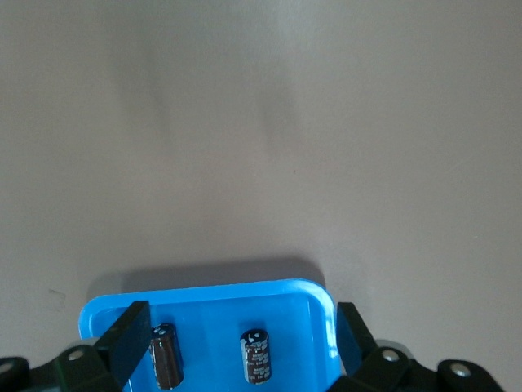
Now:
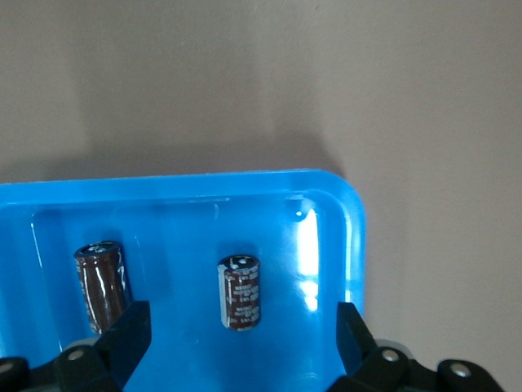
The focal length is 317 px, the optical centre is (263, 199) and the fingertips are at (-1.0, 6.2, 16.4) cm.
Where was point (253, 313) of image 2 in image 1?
[265, 371]
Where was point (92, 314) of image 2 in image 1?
[158, 377]
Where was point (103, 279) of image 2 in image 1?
[165, 354]
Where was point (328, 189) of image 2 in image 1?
[309, 291]
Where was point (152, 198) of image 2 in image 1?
[195, 301]
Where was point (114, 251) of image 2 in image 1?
[171, 333]
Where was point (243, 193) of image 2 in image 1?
[253, 295]
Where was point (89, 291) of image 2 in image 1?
[156, 361]
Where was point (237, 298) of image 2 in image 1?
[254, 362]
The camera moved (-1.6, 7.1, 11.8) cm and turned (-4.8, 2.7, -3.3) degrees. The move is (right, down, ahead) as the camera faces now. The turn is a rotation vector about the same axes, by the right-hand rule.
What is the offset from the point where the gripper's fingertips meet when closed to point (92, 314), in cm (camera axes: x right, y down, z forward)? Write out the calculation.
Match in image 1: (158, 377)
Lens distortion: small
Without the rotation = (158, 377) rotated by (4.8, -2.7, 3.3) degrees = (137, 340)
Shift in x = 137 - 92 = 45 px
Pixels from centre = 137 - 263 = -126 px
Depth = (focal length · move right - pixels from centre · move ahead) / shift = (317 · (-1.6) - (-126) · 11.8) / 45 = (-507.2 - (-1486.8)) / 45 = 979.6 / 45 = 21.8 cm
Right of the camera ≈ -11.9 cm
Down from the camera ≈ 8.0 cm
Offset = (right, down, depth) - fingertips = (-11.9, 8.0, 21.8) - (-1.0, 6.2, 16.4) = (-10.9, 1.8, 5.4) cm
Between the fingers? no
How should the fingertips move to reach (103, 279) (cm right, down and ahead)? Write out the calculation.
Match in image 1: (165, 354)
Lens distortion: small
Without the rotation = (165, 354) rotated by (4.8, -2.7, 3.3) degrees = (144, 318)
Shift in x = 144 - 103 = 41 px
Pixels from centre = 144 - 263 = -119 px
Depth = (focal length · move right - pixels from centre · move ahead) / shift = (317 · (-1.6) - (-119) · 11.8) / 41 = (-507.2 - (-1404.2)) / 41 = 897 / 41 = 21.9 cm
Right of the camera = (x - centre x) · depth / focal length = (103 - 263) · 21.9 / 317 = -11.1 cm
Down from the camera = (y - centre y) · depth / focal length = (279 - 199) · 21.9 / 317 = 5.5 cm
Offset = (right, down, depth) - fingertips = (-11.1, 5.5, 21.9) - (-1.0, 6.2, 16.4) = (-10.1, -0.7, 5.5) cm
Between the fingers? no
